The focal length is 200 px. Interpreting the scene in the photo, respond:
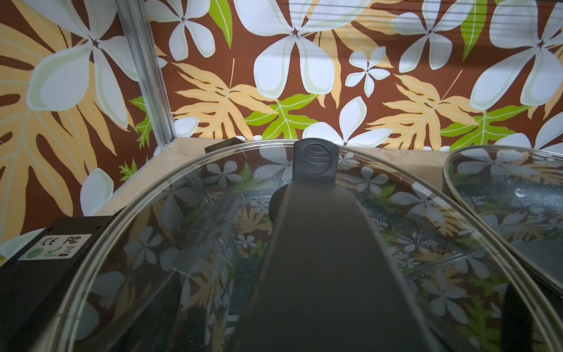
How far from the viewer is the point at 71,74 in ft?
0.969

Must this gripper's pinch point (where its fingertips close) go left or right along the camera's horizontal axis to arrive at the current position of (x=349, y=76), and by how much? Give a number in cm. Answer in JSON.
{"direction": "right", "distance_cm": 16.0}

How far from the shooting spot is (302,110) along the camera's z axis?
0.494 metres

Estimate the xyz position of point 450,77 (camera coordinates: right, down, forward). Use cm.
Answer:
(38.5, -20.1, 44.3)

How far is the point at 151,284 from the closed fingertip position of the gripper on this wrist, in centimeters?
12.9

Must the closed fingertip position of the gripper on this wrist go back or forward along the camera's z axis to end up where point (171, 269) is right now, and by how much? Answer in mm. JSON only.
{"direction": "forward", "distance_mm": 93}

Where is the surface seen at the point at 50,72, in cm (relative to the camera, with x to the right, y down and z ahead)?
(-31.2, -12.8, 26.8)

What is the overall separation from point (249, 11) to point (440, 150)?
57.5cm

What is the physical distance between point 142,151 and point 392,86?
1.966 ft

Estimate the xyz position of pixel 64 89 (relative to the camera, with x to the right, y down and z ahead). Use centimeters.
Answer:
(-31.3, -11.4, 28.6)

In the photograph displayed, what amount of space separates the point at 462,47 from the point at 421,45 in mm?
85

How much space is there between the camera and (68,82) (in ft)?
0.956

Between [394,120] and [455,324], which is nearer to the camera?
[455,324]

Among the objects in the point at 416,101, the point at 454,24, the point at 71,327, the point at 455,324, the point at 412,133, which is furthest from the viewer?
the point at 412,133

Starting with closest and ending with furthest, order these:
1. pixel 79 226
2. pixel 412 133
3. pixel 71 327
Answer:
pixel 71 327 → pixel 79 226 → pixel 412 133

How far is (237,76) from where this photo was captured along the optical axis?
1.504 feet

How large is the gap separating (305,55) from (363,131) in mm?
230

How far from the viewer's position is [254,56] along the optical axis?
43.6cm

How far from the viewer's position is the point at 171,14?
0.400m

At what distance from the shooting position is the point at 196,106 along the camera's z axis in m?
0.498

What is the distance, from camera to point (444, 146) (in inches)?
20.88

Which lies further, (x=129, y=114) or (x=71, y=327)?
(x=129, y=114)

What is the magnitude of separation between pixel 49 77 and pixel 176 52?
9.02 inches

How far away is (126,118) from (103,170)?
11.3 centimetres

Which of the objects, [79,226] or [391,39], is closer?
[79,226]

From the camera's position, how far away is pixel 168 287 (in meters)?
0.085

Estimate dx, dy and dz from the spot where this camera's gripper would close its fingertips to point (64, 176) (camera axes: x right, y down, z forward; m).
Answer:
(-0.321, -0.045, 0.198)
